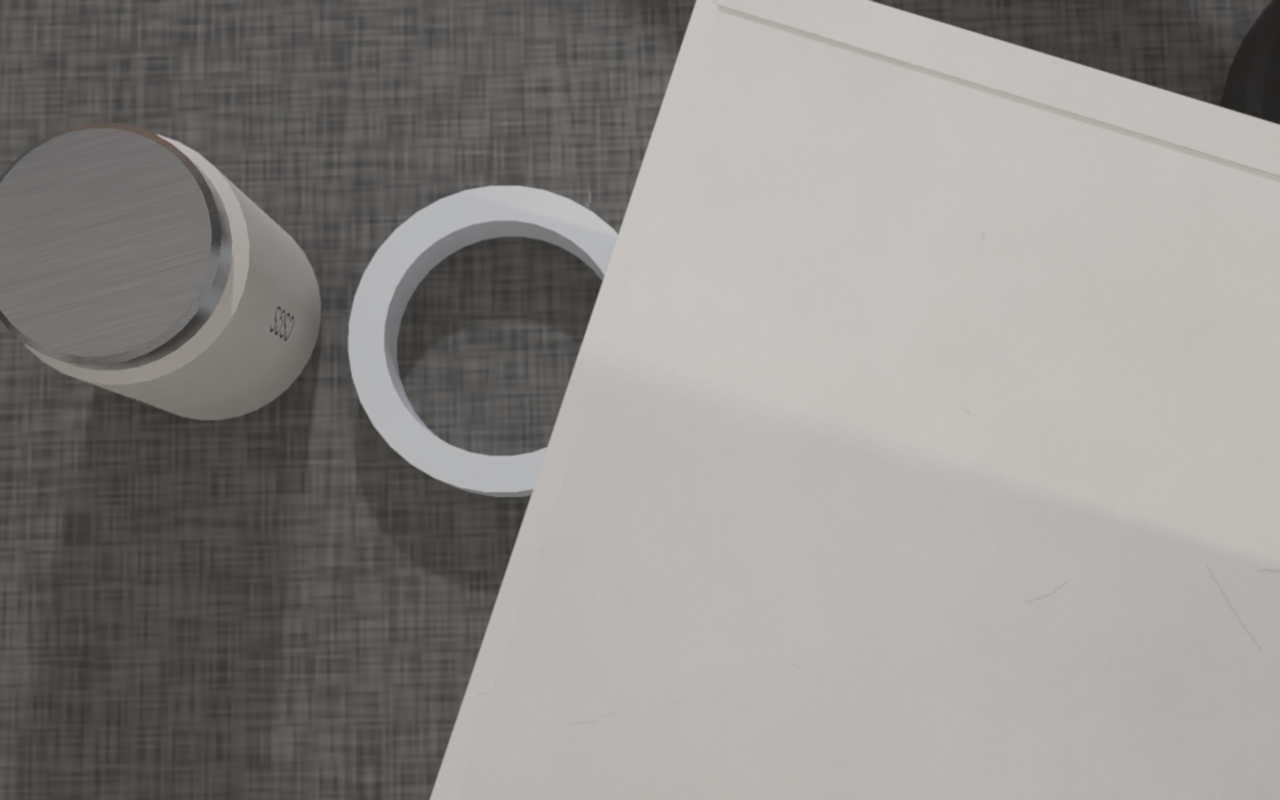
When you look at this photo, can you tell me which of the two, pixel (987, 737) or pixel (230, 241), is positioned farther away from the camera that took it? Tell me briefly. Probably pixel (230, 241).
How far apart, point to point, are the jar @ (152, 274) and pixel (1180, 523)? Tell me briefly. Close to 28.3 cm.
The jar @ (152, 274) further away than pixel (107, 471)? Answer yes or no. No
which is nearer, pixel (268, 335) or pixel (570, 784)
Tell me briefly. Looks like pixel (570, 784).
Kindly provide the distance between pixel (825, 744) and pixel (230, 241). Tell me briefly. Somewhere around 25.6 cm.
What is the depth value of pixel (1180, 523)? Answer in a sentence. It's about 26.8 cm away.
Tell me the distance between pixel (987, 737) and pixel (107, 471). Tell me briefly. approx 37.4 cm
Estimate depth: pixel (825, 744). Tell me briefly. About 26.6 cm from the camera.
